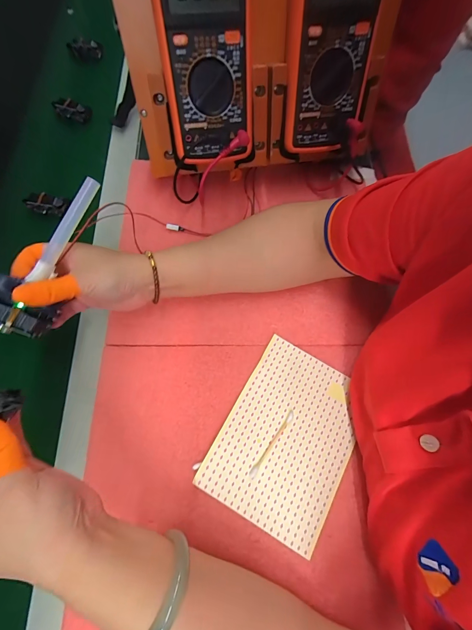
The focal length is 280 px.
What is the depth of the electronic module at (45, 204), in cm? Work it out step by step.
Opposite edges: (23, 198), (66, 211)
Physical size ≈ 5.9 cm
Size in pixels = √((66 − 23)² + (211 − 198)²) = 45 px
Distance from the camera = focal length × physical size / size in pixels = 280 × 5.9 / 45 = 36.7 cm
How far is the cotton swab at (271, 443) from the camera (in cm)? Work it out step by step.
Opposite edges: (293, 411), (250, 477)
Physical size ≈ 7.8 cm
Size in pixels = √((293 − 250)² + (477 − 411)²) = 79 px
Distance from the camera = focal length × physical size / size in pixels = 280 × 7.8 / 79 = 27.6 cm
